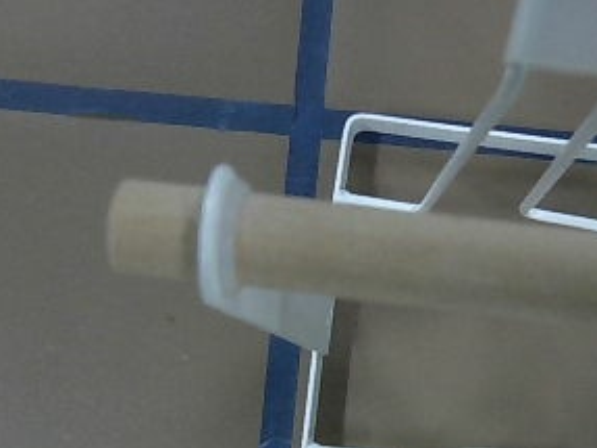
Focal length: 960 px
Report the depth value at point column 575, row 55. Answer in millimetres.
150 mm

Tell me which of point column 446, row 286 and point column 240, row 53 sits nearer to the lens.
point column 446, row 286

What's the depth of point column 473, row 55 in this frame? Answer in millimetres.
315 mm

